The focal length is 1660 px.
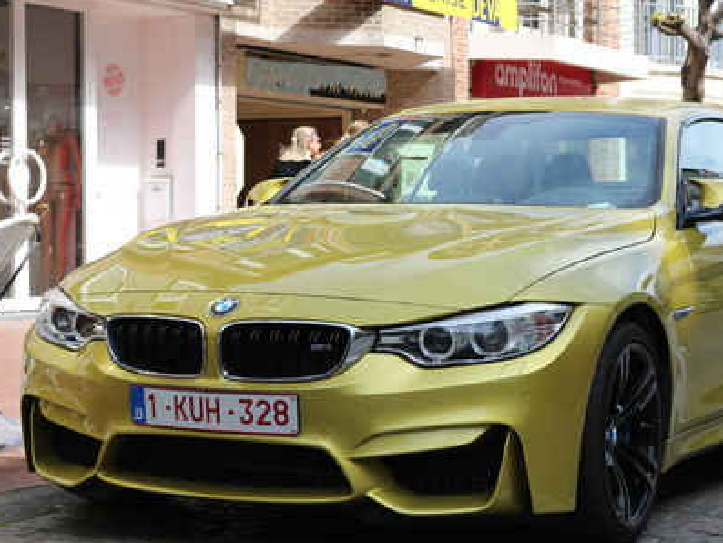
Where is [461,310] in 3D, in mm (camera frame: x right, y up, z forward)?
(287, -112, 4759)

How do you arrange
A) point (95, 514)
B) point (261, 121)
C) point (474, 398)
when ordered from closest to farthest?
point (474, 398)
point (95, 514)
point (261, 121)

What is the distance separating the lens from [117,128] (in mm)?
17043

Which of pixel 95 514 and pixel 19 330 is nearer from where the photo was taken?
pixel 95 514

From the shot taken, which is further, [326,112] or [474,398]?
[326,112]

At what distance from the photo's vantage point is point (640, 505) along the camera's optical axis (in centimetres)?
534

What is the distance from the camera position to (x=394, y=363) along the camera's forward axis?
15.5ft

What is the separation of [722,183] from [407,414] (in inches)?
75.5

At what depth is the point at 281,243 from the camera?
542 centimetres

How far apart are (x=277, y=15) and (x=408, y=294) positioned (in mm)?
14422

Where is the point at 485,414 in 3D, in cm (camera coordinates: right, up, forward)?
(35, -40, 469)

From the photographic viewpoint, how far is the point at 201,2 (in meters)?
17.1

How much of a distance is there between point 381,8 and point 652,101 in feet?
43.1

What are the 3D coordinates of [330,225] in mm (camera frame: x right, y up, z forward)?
(-105, 158, 5674)

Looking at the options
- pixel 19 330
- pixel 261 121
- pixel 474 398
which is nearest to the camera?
pixel 474 398

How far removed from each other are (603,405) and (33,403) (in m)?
1.84

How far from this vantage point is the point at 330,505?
4.85m

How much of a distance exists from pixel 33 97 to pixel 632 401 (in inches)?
441

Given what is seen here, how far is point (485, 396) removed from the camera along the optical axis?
4695mm

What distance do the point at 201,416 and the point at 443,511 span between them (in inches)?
29.8

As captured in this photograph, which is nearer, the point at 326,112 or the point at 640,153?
the point at 640,153

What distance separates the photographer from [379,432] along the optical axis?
4.71 m

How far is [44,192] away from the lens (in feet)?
51.5
